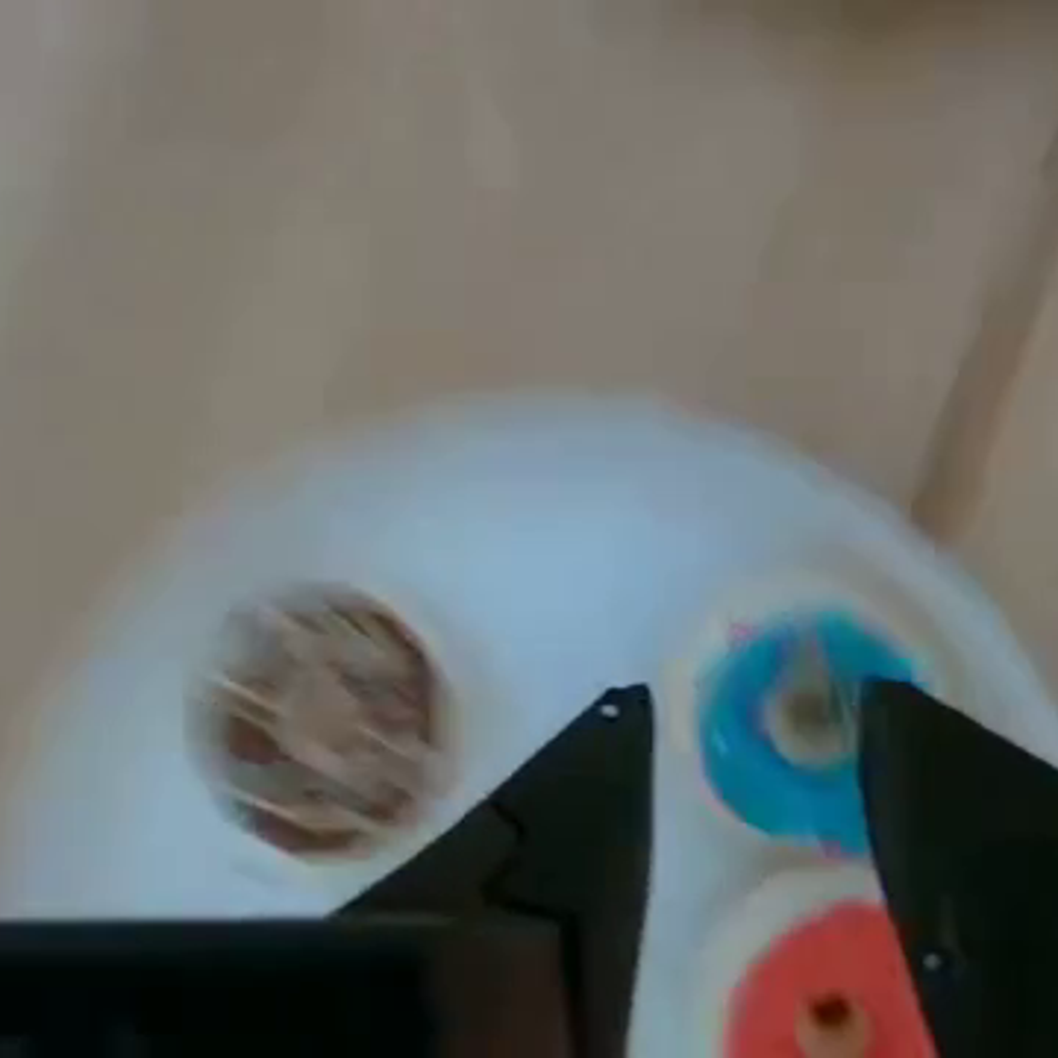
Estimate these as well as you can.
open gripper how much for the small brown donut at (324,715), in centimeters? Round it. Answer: Approximately 4 centimeters.
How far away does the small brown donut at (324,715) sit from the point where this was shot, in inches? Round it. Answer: Approximately 7 inches.
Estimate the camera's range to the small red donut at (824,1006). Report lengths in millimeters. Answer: Approximately 159 millimeters.
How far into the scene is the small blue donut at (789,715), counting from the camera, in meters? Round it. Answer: Approximately 0.16 meters.
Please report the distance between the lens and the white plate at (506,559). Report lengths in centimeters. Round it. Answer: Approximately 17 centimeters.
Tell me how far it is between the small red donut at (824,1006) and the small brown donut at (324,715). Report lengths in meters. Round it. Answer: Approximately 0.10 meters.
